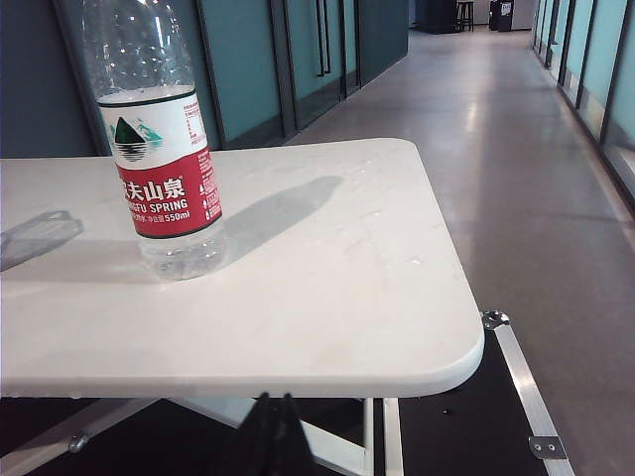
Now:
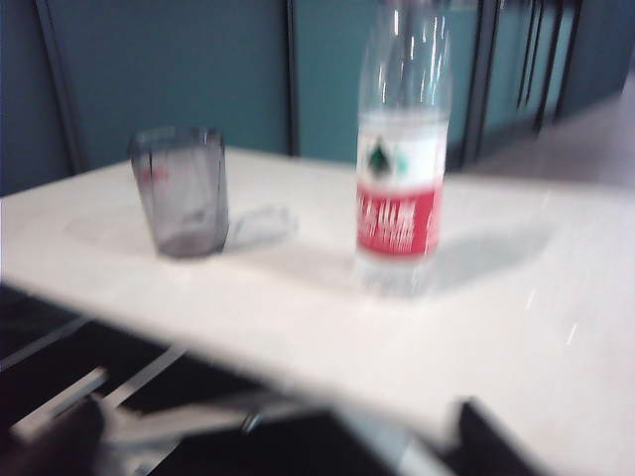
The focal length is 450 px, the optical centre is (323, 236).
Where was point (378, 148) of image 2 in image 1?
[121, 125]
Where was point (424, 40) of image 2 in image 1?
[141, 2]
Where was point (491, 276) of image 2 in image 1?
[285, 230]
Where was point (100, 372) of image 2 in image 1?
out of view
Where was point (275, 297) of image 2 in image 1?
[55, 308]
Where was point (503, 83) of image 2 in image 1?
[304, 56]
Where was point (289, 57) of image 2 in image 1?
[66, 51]
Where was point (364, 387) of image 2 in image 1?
[158, 369]
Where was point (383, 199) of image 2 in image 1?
[144, 176]
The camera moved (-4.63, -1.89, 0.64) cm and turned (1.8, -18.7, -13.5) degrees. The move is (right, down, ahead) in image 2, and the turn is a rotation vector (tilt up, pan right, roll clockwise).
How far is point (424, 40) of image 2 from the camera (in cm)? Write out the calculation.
Same point in image 1: (141, 2)
Lens distortion: small
With the camera's turn undone = (141, 2) rotated by (-1.8, 18.7, 13.5) degrees = (350, 15)
Shift in x = 350 - 424 = -74 px
Pixels from centre = 350 - 323 = 27 px
Depth = (focal length * move right - pixels from centre * move ahead) / shift = (450 * (-4.63) - 27 * 0.64) / (-74) = (-2083.5 - 17.28) / (-74) = -2100.78 / (-74) = 28.4 cm
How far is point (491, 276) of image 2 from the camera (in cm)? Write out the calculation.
Same point in image 1: (285, 230)
Lens distortion: small
With the camera's turn undone = (285, 230) rotated by (-1.8, 18.7, 13.5) degrees = (434, 253)
Shift in x = 434 - 491 = -57 px
Pixels from centre = 434 - 323 = 111 px
Depth = (focal length * move right - pixels from centre * move ahead) / shift = (450 * (-4.63) - 111 * 0.64) / (-57) = (-2083.5 - 71.04) / (-57) = -2154.54 / (-57) = 37.8 cm
